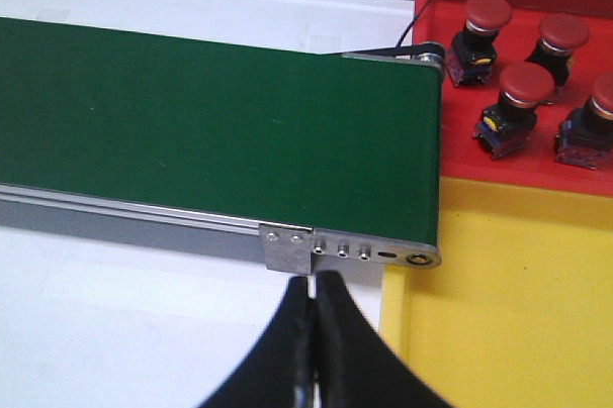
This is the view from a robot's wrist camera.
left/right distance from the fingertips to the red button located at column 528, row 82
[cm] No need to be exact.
right: 15cm

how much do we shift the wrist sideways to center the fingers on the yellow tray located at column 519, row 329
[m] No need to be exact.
right: 0.14m

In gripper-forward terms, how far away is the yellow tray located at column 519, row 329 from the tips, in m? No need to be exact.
around 0.18m

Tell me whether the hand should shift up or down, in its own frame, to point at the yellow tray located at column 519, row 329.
down

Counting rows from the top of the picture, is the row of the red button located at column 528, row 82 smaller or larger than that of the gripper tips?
smaller

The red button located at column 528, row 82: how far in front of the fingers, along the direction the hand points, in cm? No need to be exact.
around 26cm

